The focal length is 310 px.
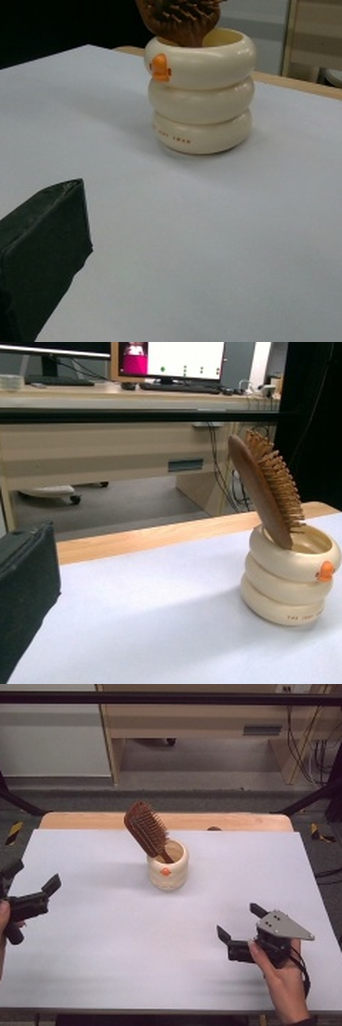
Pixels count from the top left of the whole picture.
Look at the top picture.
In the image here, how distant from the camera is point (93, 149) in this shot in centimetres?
32.8

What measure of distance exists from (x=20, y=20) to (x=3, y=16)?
1.93 inches

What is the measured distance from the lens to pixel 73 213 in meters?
0.084

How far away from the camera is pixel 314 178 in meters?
0.261

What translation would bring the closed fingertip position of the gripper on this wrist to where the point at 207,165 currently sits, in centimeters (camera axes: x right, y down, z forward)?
(1.4, -1.3, 17.8)

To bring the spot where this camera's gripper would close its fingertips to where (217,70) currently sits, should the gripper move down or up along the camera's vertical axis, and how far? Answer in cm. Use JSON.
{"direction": "up", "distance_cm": 9.0}

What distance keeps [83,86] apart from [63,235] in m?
0.433

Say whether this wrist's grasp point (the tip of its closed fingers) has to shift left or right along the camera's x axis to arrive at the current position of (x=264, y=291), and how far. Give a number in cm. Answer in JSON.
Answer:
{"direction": "right", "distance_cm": 3.6}

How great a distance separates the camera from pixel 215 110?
10.62 inches

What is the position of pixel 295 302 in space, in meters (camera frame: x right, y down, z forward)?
(0.073, 0.077, 0.173)

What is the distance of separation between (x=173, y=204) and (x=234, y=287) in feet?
0.284

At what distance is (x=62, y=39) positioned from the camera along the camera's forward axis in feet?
3.650

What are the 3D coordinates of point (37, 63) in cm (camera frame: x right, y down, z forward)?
(-23.6, -19.2, 57.6)

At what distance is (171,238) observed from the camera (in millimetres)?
220

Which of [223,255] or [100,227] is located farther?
[100,227]

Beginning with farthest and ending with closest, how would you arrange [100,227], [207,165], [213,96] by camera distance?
[207,165] → [213,96] → [100,227]

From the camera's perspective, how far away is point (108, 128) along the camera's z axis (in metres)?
0.360

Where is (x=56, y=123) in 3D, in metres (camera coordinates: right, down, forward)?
(-0.134, -0.056, 0.379)

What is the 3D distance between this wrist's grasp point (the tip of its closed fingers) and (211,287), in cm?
9.8

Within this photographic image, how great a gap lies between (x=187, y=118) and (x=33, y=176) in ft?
0.492

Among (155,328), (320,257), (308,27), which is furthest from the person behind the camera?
(308,27)

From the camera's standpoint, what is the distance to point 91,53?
2.013 ft

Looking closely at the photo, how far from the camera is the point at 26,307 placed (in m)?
0.067

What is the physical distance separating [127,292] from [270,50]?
58.46 inches

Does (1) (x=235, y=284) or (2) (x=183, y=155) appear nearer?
(1) (x=235, y=284)

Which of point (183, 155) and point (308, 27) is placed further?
point (308, 27)

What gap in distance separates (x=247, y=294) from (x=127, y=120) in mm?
255
